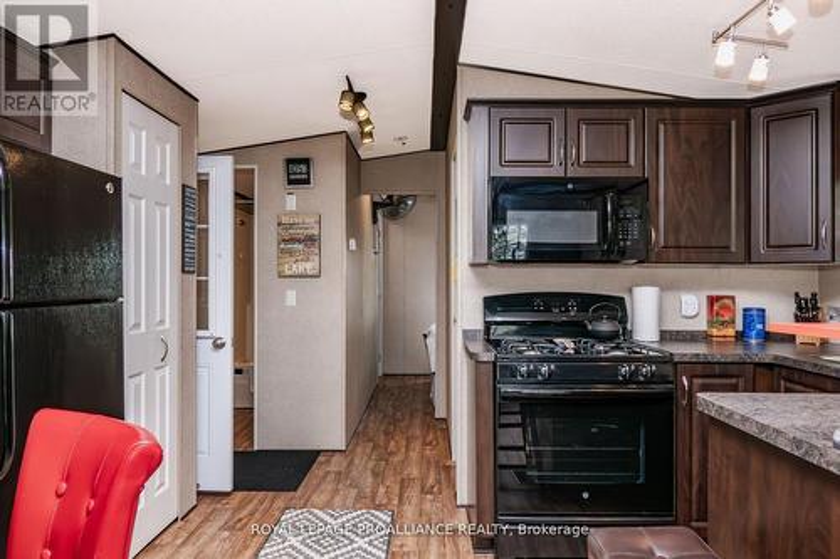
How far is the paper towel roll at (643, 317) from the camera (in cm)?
297.1
